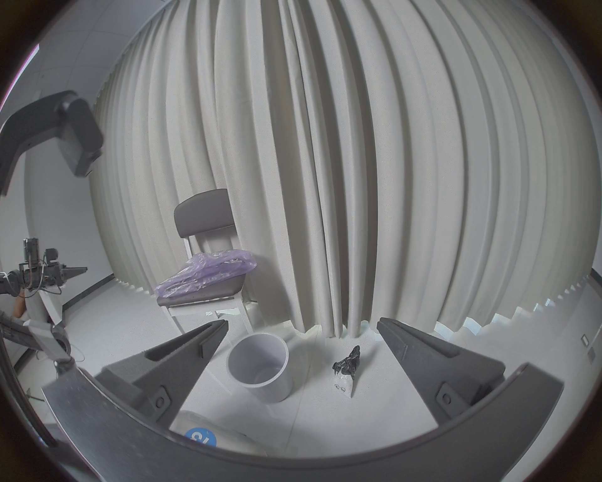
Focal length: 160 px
Q1. Say the depth of pixel [396, 249]. [inches] Roughly is fine. Say it as you would aloud.
A1. Twenty-two inches

Q2. Find the distance between pixel [262, 225] and the camera. [inches] Roughly is fine. Say it as you would aloud.
A2. Twenty-seven inches

Q3. Give me the range from the camera to pixel [361, 128]. [inches] Roughly is fine. Say it as you would aloud.
A3. Seventeen inches

